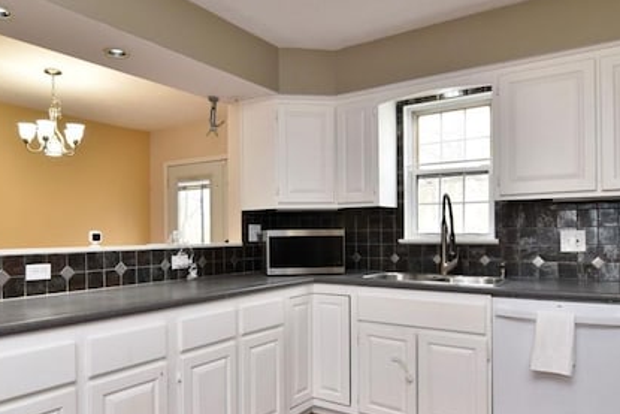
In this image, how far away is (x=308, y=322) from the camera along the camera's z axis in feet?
9.72

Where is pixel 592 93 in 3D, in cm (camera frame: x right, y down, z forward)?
(143, -57, 257)

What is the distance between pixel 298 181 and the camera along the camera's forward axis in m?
3.34

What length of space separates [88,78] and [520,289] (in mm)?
3565

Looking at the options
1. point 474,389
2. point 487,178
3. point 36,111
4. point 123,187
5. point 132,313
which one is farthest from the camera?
point 123,187

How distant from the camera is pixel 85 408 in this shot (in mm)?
1701

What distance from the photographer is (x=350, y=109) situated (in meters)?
3.37

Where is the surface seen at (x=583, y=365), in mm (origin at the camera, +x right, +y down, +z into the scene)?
(1241, 724, 2234)

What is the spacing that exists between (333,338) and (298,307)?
296mm

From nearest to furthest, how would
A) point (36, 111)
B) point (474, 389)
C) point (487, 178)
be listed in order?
point (474, 389)
point (487, 178)
point (36, 111)

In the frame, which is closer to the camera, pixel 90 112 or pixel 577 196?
pixel 577 196

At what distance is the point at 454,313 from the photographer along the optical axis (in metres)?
2.53

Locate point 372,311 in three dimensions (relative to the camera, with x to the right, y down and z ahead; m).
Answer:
(0.36, 0.60, 2.79)

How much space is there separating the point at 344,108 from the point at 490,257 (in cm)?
137

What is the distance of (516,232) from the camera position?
2967 millimetres

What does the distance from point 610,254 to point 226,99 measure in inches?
100

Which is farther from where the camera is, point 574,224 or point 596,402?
point 574,224

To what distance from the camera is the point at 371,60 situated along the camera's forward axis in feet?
10.9

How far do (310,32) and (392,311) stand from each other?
5.96ft

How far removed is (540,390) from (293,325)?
4.28 feet

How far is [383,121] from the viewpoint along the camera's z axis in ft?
10.8

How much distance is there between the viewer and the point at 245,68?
3061 mm

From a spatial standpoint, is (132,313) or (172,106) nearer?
(132,313)
